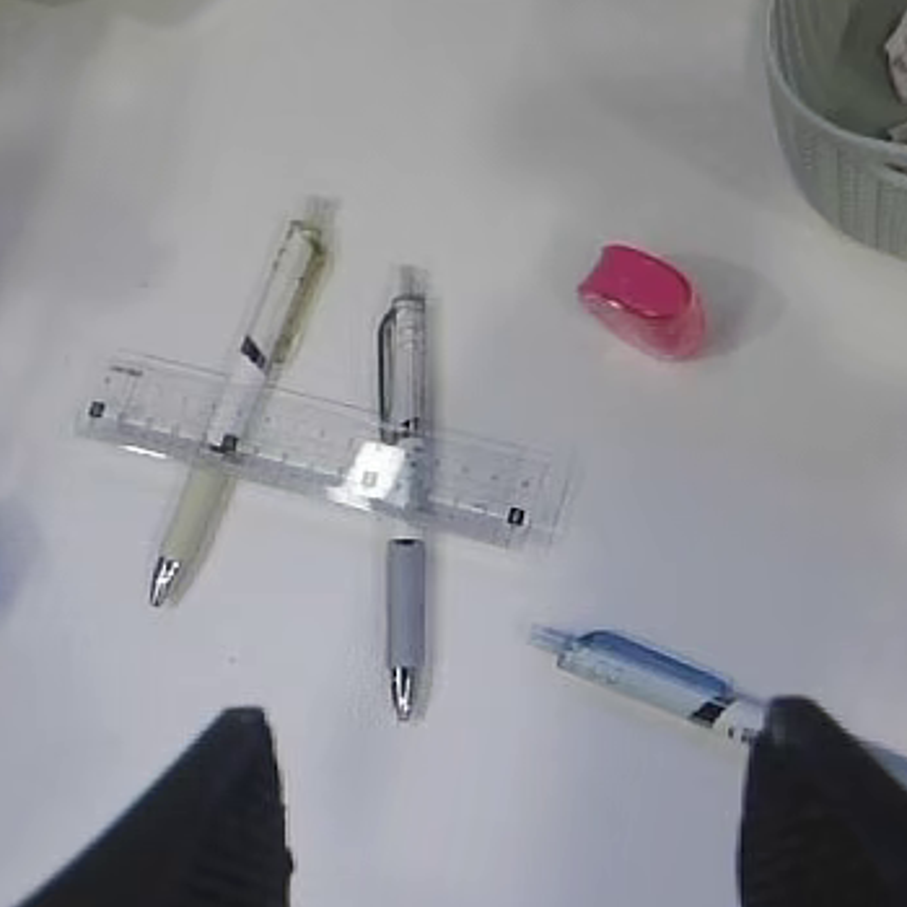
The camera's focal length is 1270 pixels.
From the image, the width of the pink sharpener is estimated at 4.0 centimeters.
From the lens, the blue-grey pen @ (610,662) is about 37.9 centimeters away.
